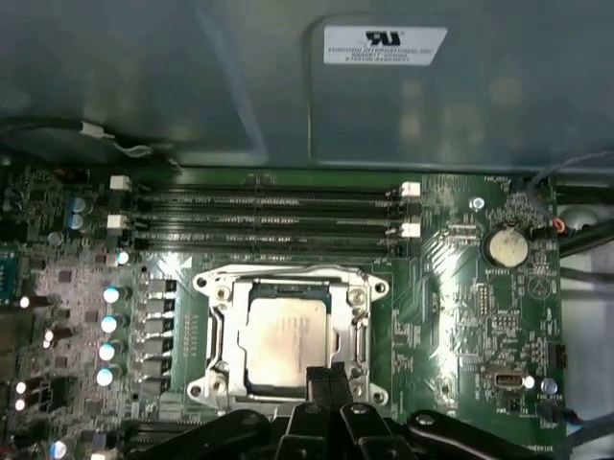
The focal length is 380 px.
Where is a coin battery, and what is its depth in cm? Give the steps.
Position in the image: (505, 247)
Edge pixels: (481, 246), (529, 246)
Apparent size = 529 - 481 = 48 px
Physical size ~ 2.4 cm
Depth = focal length * physical size / apparent size = 380 * 2.4 / 48 = 19.0 cm
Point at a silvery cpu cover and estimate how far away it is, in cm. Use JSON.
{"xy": [287, 282], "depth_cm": 19.6}
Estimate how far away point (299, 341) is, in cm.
19.0
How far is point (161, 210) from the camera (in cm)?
20.4
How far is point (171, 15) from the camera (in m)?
0.090
